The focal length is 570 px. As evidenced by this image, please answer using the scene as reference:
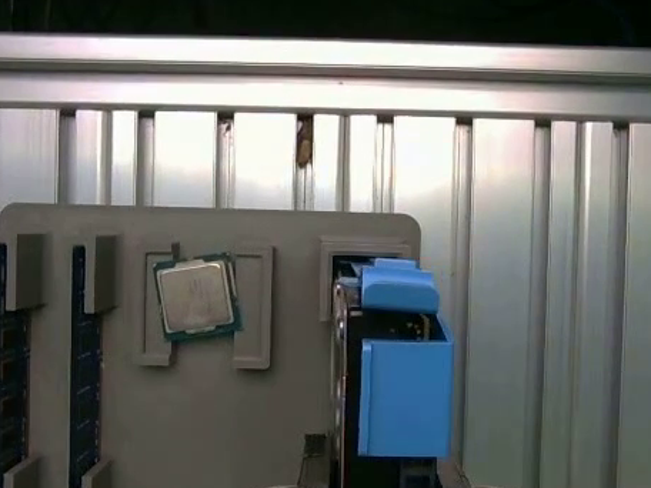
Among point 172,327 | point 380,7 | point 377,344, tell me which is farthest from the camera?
point 380,7

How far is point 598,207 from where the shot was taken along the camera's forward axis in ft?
0.916

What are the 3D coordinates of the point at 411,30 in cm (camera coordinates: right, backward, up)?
(15.7, -101.5, 38.7)

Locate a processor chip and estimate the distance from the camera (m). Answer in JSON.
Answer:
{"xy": [196, 298], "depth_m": 0.266}

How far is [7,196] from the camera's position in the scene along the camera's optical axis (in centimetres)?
28.9

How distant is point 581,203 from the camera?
0.921 ft

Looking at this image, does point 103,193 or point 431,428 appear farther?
point 103,193

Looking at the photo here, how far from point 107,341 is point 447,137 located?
0.640 feet

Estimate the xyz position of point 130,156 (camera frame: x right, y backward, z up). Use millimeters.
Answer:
(-97, -286, 44)

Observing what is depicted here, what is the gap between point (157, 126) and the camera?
11.24 inches

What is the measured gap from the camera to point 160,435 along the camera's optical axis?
0.919 ft

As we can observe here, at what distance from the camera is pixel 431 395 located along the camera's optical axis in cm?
12.2

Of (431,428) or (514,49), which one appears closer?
(431,428)

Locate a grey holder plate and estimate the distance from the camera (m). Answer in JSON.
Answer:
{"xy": [267, 450], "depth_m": 0.279}

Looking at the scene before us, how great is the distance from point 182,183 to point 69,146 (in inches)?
2.38

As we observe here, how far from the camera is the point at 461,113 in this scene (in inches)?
11.03

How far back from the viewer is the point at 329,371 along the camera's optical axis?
276mm

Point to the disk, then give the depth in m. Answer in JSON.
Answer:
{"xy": [401, 378], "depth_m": 0.122}

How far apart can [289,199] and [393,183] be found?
53 mm

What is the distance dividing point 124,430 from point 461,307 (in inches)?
6.98
